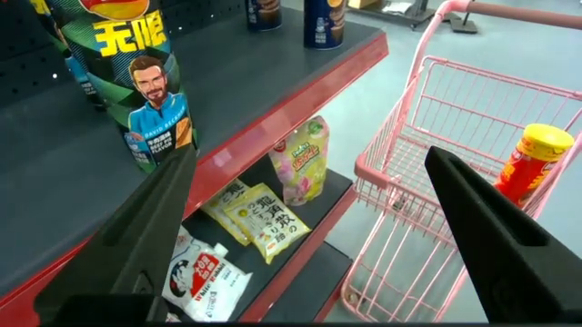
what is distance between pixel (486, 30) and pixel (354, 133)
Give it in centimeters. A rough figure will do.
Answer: 214 cm
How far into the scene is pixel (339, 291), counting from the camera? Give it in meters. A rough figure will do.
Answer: 1.03 m
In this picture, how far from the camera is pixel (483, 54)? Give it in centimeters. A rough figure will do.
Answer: 249 cm
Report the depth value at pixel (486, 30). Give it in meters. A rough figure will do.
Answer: 2.81 m
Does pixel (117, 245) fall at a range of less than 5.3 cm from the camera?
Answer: No
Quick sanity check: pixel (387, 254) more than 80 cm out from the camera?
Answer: Yes
